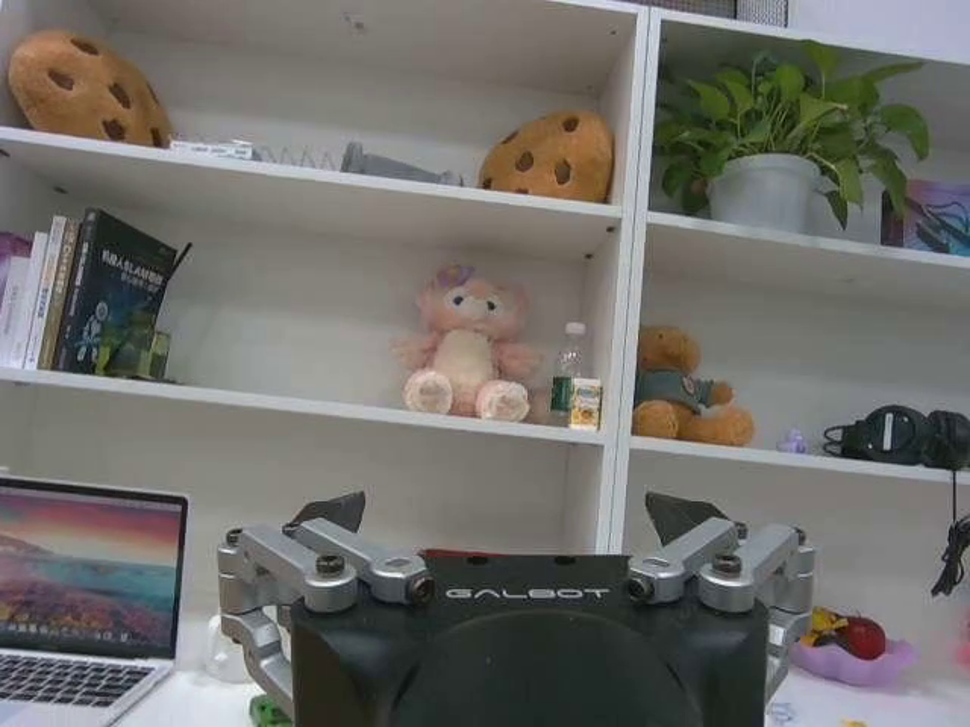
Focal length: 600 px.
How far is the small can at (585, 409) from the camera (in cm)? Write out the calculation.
Physical span ≈ 7.6 cm
Edge pixels: (584, 428), (587, 379)
Span in the image = sqrt((587 - 584)^2 + (428 - 379)^2) = 49 px
Distance from the camera = focal length * physical span / span in the image = 600 * 7.6 / 49 = 93.1 cm
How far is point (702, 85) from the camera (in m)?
0.91
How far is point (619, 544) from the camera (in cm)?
84.7
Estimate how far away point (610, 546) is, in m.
0.84
